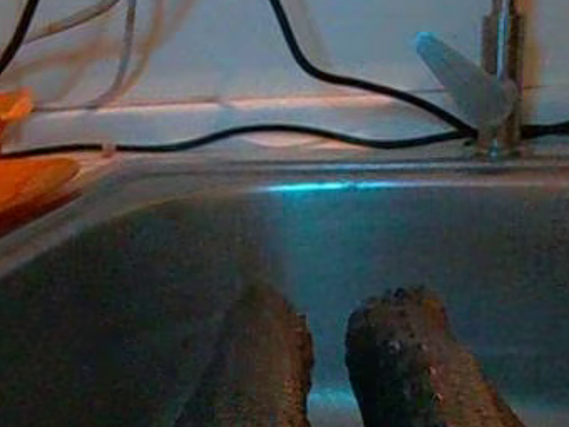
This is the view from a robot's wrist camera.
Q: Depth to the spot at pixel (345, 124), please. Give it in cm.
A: It's roughly 52.6 centimetres from the lens.
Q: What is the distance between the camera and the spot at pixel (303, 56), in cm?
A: Maybe 52.9 centimetres.
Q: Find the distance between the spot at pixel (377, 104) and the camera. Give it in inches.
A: Estimated at 20.4 inches.
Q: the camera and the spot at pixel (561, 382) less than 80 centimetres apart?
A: yes
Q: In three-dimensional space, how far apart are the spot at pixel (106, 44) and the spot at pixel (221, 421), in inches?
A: ~21.4 inches
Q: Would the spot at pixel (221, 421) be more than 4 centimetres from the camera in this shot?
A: yes
